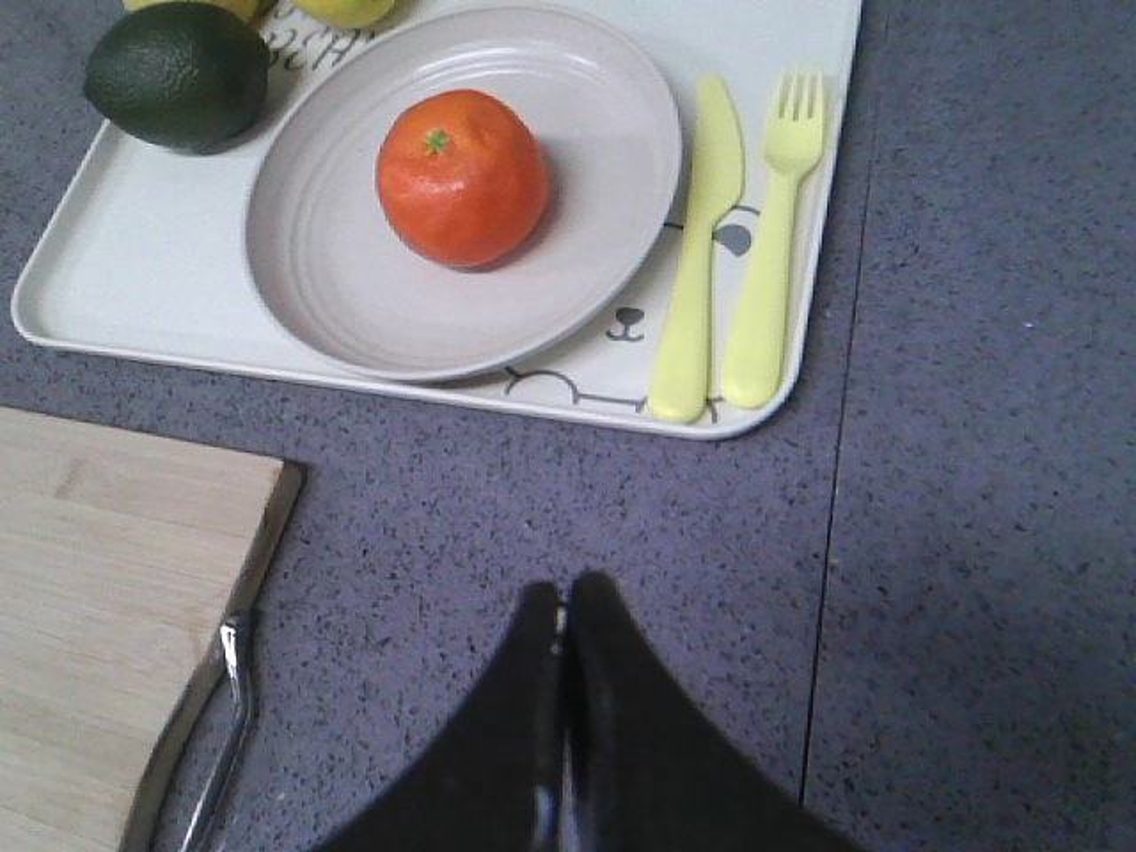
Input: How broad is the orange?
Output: around 6.7 cm
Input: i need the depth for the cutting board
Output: around 34.4 cm
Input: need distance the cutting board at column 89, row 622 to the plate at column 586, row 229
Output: around 25.7 cm
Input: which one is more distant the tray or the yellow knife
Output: the tray
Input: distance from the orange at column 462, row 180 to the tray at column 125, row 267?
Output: around 20.5 cm
